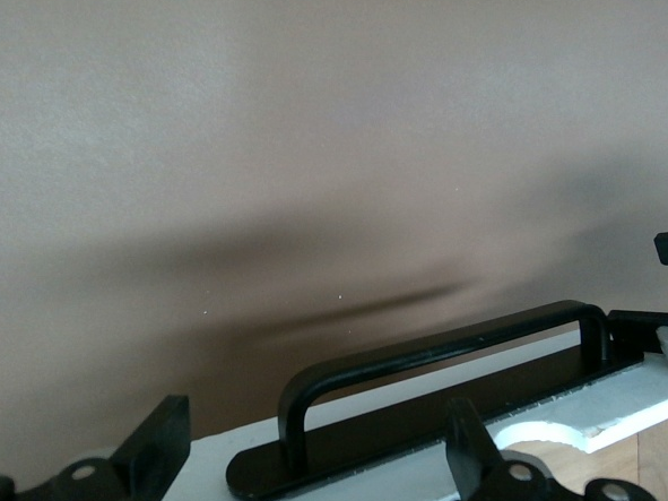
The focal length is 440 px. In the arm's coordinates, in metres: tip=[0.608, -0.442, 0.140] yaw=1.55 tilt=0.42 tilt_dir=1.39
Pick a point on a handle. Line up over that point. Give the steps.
Handle: at (322, 378)
Going straight down, the gripper lands at: (314, 399)
Offset right in the picture ≈ 0.004 m
Offset up in the picture ≈ 0.007 m
Picture right, in the arm's axes = (cos(yaw), sin(yaw)) = (cos(1.55), sin(1.55)) = (0.021, 1.000)
Picture up, in the arm's axes = (-sin(yaw), cos(yaw)) = (-1.000, 0.021)
Move = offset right × picture right + offset up × picture up = 0.004 × (0.021, 1.000) + 0.007 × (-1.000, 0.021) = (-0.007, 0.004) m
New position = tip + move = (0.608, -0.442) + (-0.007, 0.004) = (0.601, -0.438) m
Length of the move = √((-0.007)² + 0.004²) = 0.008 m
Lined up already (within 0.02 m)? 0.008 < 0.02, so yes
